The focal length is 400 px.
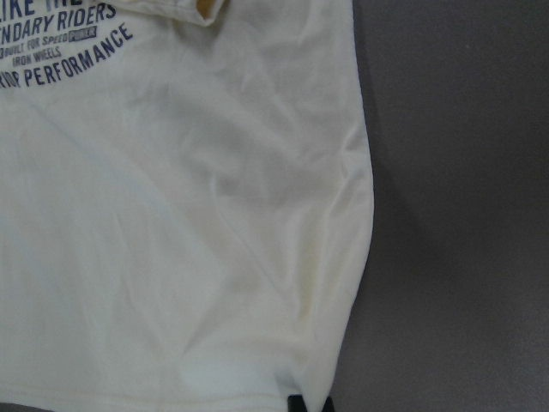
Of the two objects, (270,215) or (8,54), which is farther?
(8,54)

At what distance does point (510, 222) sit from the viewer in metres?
0.191

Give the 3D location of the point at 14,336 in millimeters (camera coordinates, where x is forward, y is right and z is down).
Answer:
(279, -185, 93)

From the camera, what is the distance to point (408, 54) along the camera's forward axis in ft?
0.636

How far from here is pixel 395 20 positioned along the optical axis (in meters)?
0.194

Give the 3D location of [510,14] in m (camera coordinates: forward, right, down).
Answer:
(0.180, 0.107, -0.087)

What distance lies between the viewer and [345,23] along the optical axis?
0.647 feet

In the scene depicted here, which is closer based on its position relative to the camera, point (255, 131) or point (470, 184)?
point (470, 184)

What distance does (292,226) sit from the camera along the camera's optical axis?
0.217m

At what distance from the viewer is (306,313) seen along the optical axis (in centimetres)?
20.6

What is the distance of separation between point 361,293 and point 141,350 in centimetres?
14.5

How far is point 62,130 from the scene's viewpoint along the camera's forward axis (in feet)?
0.814

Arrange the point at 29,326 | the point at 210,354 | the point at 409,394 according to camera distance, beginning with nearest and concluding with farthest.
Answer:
the point at 409,394
the point at 210,354
the point at 29,326

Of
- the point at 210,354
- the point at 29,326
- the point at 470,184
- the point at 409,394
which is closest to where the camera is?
the point at 470,184

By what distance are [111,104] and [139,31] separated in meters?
0.045

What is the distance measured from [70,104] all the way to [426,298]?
9.26 inches

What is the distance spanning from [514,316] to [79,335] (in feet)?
0.857

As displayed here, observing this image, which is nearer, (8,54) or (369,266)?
(369,266)

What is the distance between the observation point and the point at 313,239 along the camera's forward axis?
0.214 meters

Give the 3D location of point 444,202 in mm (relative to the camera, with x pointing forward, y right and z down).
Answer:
(198, 84, -1)

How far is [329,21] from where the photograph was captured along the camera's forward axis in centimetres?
19.9

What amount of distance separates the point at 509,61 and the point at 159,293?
0.226 metres

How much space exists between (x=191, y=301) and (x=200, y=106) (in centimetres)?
11.6
